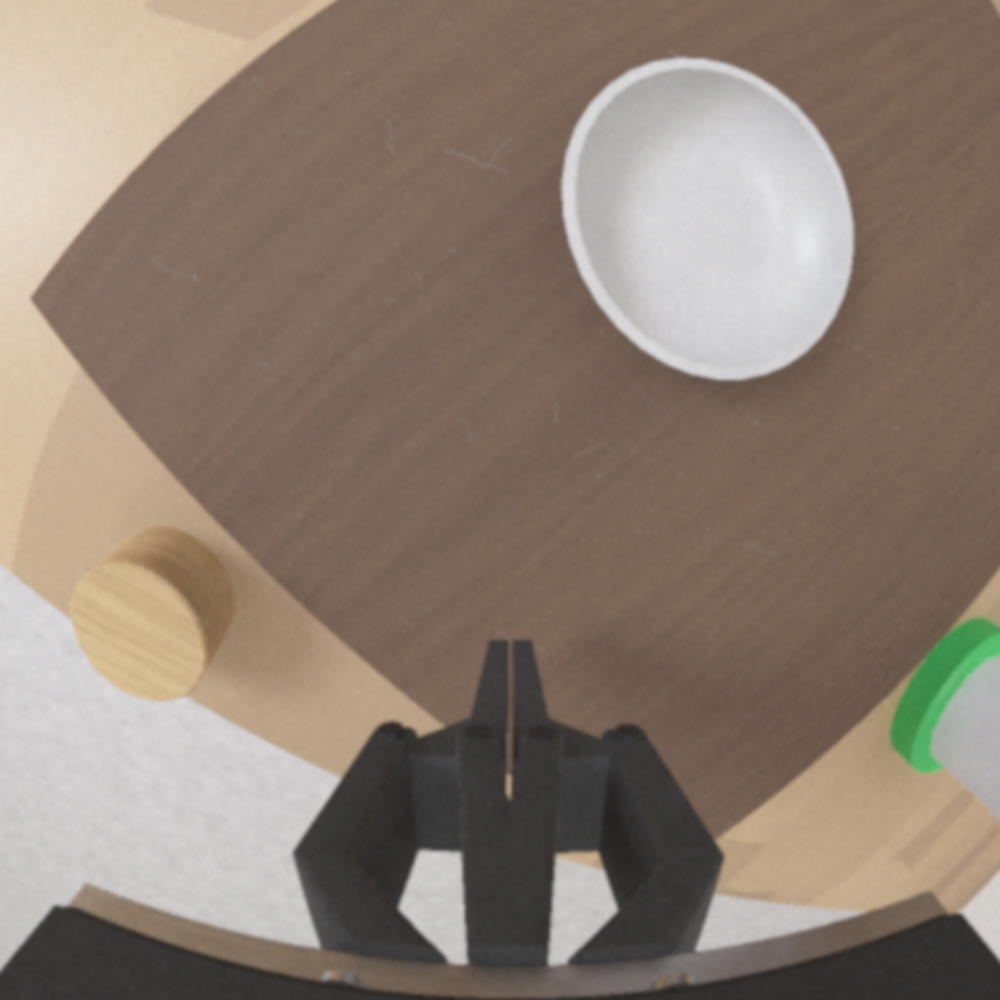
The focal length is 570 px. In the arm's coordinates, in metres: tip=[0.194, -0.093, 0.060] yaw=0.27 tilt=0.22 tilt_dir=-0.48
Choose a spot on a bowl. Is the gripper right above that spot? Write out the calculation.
Bowl: at (708, 217)
Going straight down, the gripper lands at: (493, 621)
Error right in the picture ≈ 0.061 m
Error up in the picture ≈ 0.123 m
Picture right, in the arm's axes = (cos(yaw), sin(yaw)) = (cos(0.27), sin(0.27)) = (0.964, 0.267)
Picture up, in the arm's axes = (-sin(yaw), cos(yaw)) = (-0.267, 0.964)
Move = error right × picture right + error up × picture up = 0.061 × (0.964, 0.267) + 0.123 × (-0.267, 0.964) = (0.026, 0.135) m
Target = tip + move = (0.194, -0.093) + (0.026, 0.135) = (0.220, 0.042) m
Distance to move = √(0.026² + 0.135²) = 0.137 m
Lined up (within 0.02 m)? 0.137 ≥ 0.02, so no
